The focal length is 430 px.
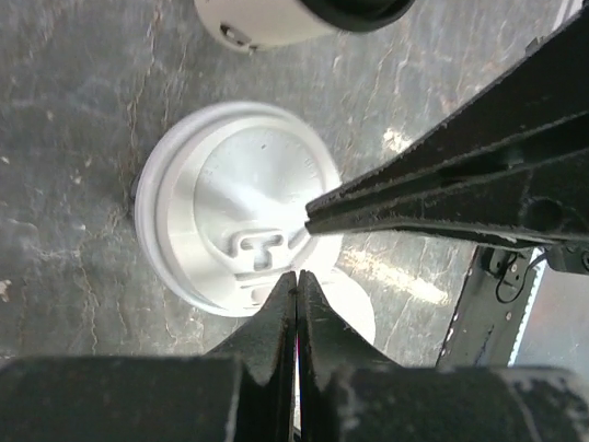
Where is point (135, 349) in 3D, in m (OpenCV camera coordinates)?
(-0.094, 0.076, 0.253)

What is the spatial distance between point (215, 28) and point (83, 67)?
0.246 ft

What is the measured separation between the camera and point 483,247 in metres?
0.425

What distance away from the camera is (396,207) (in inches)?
4.78

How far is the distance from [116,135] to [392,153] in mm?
210

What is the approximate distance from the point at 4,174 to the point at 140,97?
79 millimetres

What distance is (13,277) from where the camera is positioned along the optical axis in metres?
0.217

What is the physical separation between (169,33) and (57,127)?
8.2cm

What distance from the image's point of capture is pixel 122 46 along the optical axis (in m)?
0.235

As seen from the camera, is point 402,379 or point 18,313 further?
point 18,313

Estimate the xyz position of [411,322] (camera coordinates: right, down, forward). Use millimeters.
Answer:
(104, 90, 380)

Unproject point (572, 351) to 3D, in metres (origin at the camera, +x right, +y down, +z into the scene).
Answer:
(0.363, 0.171, 0.548)

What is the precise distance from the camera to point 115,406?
0.105 ft

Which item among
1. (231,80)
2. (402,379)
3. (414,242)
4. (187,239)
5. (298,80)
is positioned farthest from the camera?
(414,242)

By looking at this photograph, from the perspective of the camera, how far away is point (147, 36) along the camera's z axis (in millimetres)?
241

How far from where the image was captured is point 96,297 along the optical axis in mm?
239

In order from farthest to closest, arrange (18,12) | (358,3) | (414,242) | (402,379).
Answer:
(414,242) → (18,12) → (358,3) → (402,379)

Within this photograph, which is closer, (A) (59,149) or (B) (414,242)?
(A) (59,149)

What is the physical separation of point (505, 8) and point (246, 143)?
379 mm

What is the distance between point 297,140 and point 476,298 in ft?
1.075

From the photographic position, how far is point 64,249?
0.228m

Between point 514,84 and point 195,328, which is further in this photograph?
point 195,328

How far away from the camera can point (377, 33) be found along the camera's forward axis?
0.329 meters
